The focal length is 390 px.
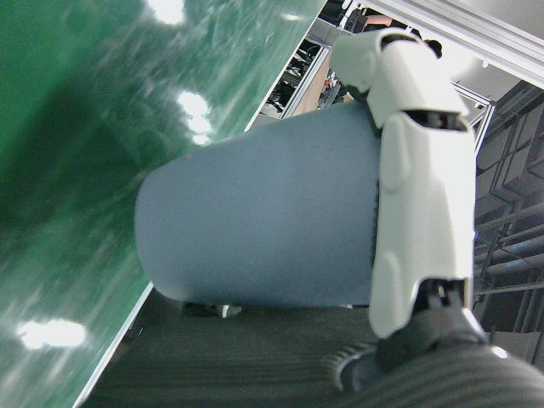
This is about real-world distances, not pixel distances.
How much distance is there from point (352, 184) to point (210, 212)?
0.046 meters

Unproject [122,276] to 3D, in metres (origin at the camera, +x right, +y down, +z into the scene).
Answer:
(-0.081, 0.038, 0.213)

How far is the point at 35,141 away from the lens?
0.110 metres

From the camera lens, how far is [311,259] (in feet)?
0.375

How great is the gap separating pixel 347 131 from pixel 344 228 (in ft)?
0.092

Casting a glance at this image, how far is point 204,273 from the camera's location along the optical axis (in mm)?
129

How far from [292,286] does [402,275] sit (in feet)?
0.156

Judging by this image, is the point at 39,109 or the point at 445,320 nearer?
the point at 445,320

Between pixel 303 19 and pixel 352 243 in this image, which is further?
pixel 303 19

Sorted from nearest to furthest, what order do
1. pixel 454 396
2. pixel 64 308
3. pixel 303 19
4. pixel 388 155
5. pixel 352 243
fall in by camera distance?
pixel 454 396 < pixel 388 155 < pixel 352 243 < pixel 64 308 < pixel 303 19

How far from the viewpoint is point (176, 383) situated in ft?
0.257

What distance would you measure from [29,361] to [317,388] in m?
0.146

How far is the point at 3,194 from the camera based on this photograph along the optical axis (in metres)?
0.109

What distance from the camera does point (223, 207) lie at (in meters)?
0.124

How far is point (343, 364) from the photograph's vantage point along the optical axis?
0.081 meters

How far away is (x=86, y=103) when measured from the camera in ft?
0.400

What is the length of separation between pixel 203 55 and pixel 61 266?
0.109m

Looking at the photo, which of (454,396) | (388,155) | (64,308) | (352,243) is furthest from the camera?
(64,308)

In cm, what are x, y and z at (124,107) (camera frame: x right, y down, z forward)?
(-5.4, -3.6, 14.2)

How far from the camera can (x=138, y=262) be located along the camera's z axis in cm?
22.4

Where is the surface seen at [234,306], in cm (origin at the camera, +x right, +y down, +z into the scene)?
(-1.3, 3.4, 13.6)

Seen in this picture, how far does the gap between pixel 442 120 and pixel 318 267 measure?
52 mm

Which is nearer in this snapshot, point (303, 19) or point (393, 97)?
point (393, 97)
